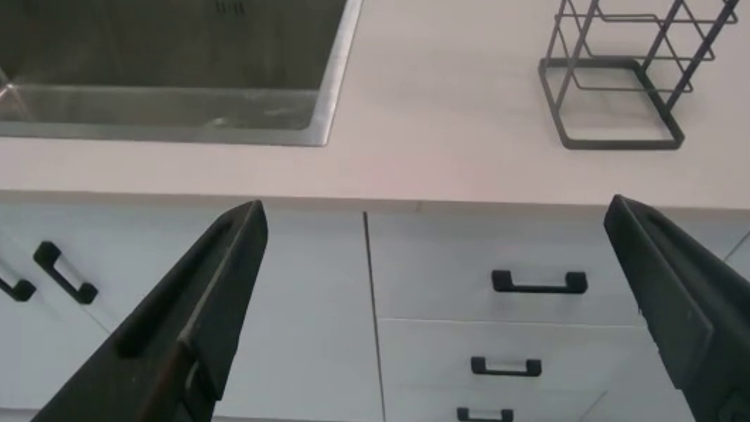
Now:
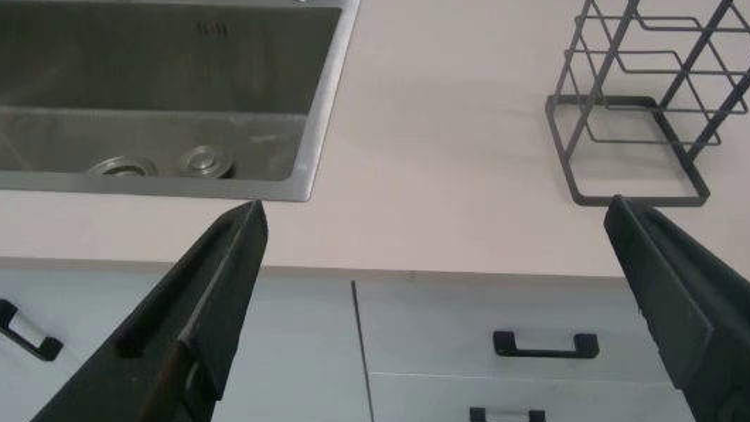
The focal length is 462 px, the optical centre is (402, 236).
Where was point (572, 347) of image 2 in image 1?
[563, 283]
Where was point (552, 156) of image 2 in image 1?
[544, 108]
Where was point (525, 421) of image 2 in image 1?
[523, 369]
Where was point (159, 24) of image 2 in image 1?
[178, 3]
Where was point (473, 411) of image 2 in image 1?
[474, 360]
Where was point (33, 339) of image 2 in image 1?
[73, 282]
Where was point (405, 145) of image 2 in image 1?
[410, 100]
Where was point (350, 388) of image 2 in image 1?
[359, 337]
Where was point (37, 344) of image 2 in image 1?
[77, 288]
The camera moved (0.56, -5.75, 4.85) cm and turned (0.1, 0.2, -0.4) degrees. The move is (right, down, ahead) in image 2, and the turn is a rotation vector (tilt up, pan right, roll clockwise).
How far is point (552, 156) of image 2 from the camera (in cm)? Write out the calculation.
Match in image 1: (544, 108)
Lens distortion: small
With the camera's turn undone = (544, 108) rotated by (-0.1, -0.2, 0.4) degrees = (543, 110)
Disparity in y = 110 - 156 = -46 px
Pixels from centre = 110 - 236 = -126 px
Depth = (focal length * move down - pixels from centre * move ahead) / disparity = (462 * (-5.75) - (-126) * 4.85) / (-46) = (-2656.5 - (-611.1)) / (-46) = -2045.4 / (-46) = 44.5 cm
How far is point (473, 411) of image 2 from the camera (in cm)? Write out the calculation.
Match in image 1: (474, 360)
Lens distortion: small
With the camera's turn undone = (474, 360) rotated by (-0.1, -0.2, 0.4) degrees = (472, 361)
Disparity in y = 361 - 411 = -50 px
Pixels from centre = 361 - 236 = 125 px
Depth = (focal length * move down - pixels from centre * move ahead) / disparity = (462 * (-5.75) - 125 * 4.85) / (-50) = (-2656.5 - 606.25) / (-50) = -3262.75 / (-50) = 65.3 cm
